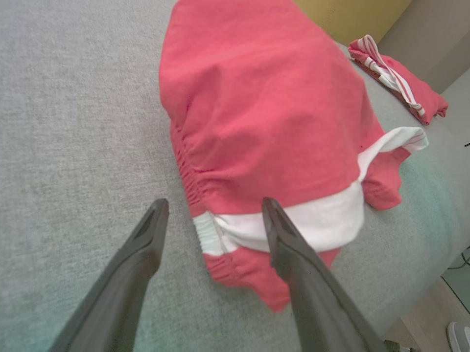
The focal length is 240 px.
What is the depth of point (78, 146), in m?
0.124
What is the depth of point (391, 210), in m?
0.215
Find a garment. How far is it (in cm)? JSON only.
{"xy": [262, 107], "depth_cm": 10.5}
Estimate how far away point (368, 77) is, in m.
0.388
